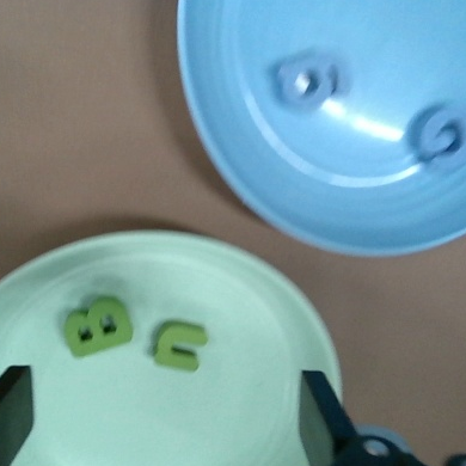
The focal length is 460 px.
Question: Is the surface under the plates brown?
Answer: Yes, it is brown

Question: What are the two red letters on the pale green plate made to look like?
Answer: The letter-shaped pieces on the pale green plate are green, not red.

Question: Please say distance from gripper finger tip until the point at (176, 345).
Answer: 2.6 in.

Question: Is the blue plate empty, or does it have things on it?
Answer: It has things on it

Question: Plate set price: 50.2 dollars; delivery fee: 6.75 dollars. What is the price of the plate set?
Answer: The plate set costs 50.2 dollars.

